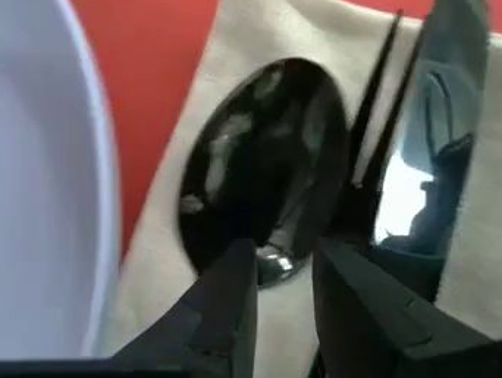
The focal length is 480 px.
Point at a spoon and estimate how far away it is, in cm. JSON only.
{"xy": [250, 196], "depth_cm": 12.1}
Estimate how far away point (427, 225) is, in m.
0.111
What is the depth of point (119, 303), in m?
0.138
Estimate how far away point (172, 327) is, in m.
0.064
